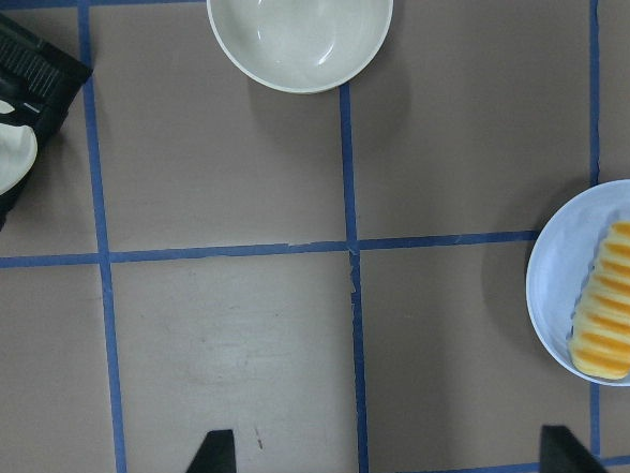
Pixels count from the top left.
Prompt: Compute the distance along the gripper's forward axis from the finger tips to the bread. (Unit: cm)
Response: 30.5 cm.

Prompt: If the gripper were to line up with the bread, would it shift left or right?
Response: Right.

